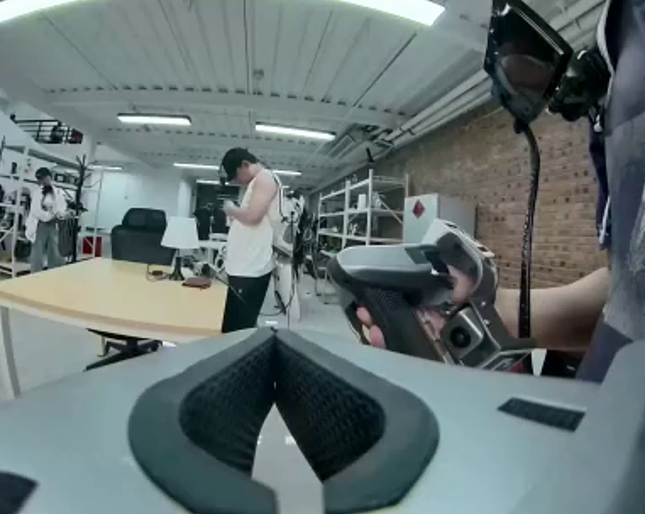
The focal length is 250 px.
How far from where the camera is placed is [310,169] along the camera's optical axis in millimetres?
4952

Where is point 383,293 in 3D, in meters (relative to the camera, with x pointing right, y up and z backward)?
(0.046, -0.028, -0.198)

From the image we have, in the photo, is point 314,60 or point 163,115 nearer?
point 314,60

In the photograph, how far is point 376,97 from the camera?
3006mm

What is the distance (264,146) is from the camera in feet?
14.490

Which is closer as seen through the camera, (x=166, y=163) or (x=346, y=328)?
(x=346, y=328)

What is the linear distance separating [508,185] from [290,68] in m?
2.565

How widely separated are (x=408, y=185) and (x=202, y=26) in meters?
3.360

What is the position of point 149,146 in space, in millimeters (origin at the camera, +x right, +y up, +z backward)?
(-3133, 1965, -3687)

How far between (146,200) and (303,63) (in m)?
3.758

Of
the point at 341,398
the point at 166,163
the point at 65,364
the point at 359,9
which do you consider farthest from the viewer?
the point at 166,163

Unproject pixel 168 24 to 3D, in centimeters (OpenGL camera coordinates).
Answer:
(-131.3, 206.5, -141.8)

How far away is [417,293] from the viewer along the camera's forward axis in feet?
0.675

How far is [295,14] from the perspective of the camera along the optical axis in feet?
5.031

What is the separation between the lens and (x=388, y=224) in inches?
158.77

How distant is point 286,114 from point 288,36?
4.559ft

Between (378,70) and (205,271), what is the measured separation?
271.9cm

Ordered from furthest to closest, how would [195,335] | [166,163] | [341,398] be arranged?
[166,163] > [195,335] > [341,398]

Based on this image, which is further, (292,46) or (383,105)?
(383,105)

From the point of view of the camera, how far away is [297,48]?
6.545 feet

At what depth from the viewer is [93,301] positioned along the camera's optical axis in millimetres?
757

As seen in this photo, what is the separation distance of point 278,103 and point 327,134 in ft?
2.812

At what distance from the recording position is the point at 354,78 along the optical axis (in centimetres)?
258.9
